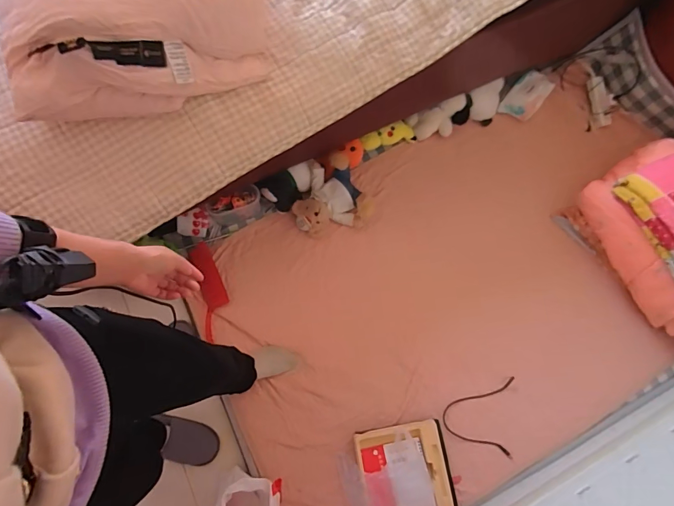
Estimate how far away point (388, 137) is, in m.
1.418
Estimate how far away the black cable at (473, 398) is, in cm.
119.5
